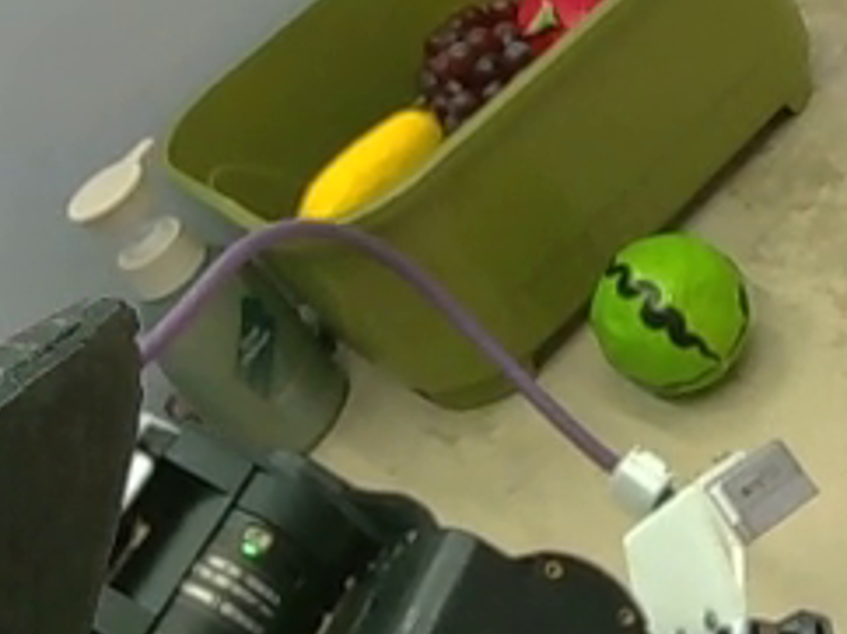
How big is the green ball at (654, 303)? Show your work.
Actual size ≈ 7.9 cm
Edge pixels: (602, 277), (743, 348)
Size in pixels = √((743 − 602)² + (348 − 277)²) = 158 px
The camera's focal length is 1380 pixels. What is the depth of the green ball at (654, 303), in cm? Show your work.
Depth = focal length × actual size / size in pixels = 1380 × 7.9 / 158 = 69.0 cm
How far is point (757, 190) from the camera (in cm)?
83.5
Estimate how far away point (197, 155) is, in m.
0.90
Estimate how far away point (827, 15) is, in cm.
95.0
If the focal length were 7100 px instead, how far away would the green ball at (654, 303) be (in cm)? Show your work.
Depth = focal length × actual size / size in pixels = 7100 × 7.9 / 158 = 355.0 cm
